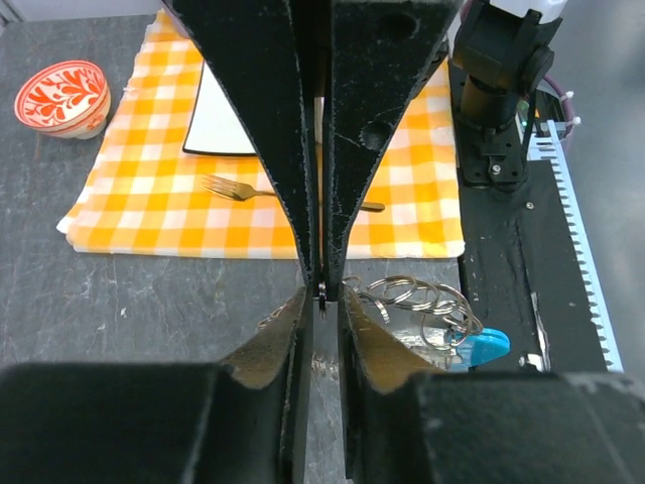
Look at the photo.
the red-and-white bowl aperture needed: 11.5 cm
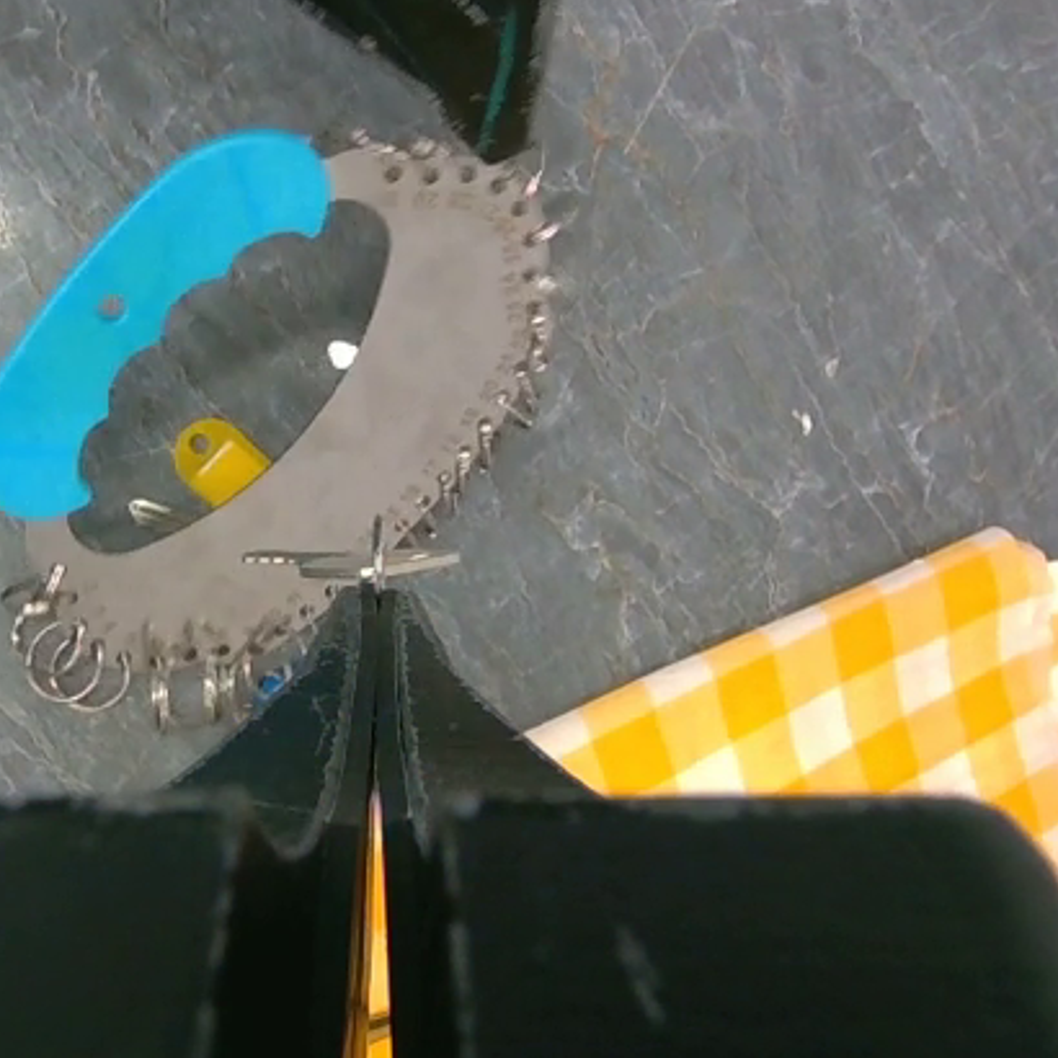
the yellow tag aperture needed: 2.5 cm
